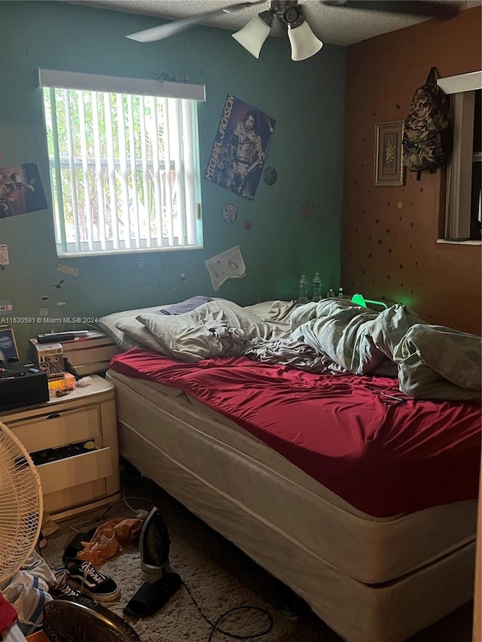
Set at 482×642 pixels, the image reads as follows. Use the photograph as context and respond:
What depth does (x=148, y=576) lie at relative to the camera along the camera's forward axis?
200 cm

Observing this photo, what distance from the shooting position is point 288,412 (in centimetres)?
186

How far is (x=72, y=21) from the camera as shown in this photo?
2.67 metres

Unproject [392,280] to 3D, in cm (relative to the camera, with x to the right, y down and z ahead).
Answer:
(90, -24, 347)

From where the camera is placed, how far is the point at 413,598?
1571mm

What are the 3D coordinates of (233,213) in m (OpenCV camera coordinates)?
(-0.05, -0.61, 3.31)

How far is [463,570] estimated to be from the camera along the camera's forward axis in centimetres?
167

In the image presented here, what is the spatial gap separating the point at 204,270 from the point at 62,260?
0.81 m

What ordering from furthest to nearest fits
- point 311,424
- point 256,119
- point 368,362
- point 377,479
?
point 256,119 → point 368,362 → point 311,424 → point 377,479

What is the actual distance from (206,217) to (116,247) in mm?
549

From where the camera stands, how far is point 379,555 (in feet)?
4.86

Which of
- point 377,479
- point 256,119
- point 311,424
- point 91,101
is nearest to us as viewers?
point 377,479

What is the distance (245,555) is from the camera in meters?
2.12

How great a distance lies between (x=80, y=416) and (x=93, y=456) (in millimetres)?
176

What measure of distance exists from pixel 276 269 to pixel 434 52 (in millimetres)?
1440

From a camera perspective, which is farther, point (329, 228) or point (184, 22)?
point (329, 228)

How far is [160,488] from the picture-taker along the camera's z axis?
2613mm

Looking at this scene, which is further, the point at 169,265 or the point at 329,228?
the point at 329,228

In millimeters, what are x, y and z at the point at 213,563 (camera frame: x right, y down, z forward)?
(-99, 870, 2090)

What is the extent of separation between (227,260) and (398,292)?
3.37 feet

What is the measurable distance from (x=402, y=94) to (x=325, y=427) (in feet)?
7.47

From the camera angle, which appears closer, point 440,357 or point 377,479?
point 377,479

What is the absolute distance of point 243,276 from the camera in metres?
3.41
